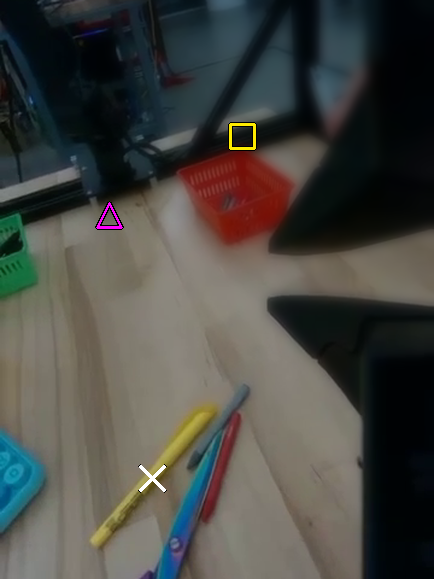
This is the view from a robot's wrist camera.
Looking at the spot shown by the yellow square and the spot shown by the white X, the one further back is the spot shown by the yellow square.
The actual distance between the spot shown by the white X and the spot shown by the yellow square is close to 63.2 centimeters.
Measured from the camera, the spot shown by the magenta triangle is 64.0 centimeters away.
